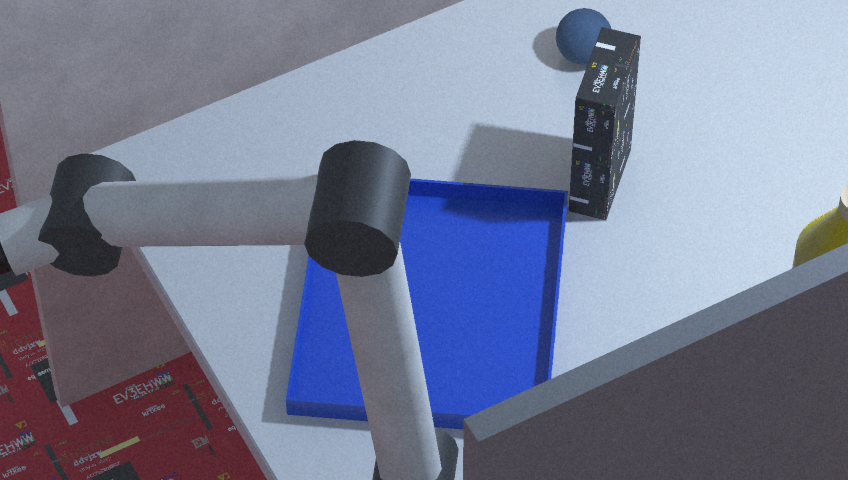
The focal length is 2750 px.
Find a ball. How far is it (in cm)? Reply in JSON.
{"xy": [579, 34], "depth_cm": 271.6}
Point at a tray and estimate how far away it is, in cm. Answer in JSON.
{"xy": [459, 302], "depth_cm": 258.2}
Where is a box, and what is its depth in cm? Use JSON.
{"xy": [603, 122], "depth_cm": 252.6}
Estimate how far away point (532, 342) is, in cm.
255.5
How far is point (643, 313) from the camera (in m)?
2.58
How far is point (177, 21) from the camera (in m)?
2.99
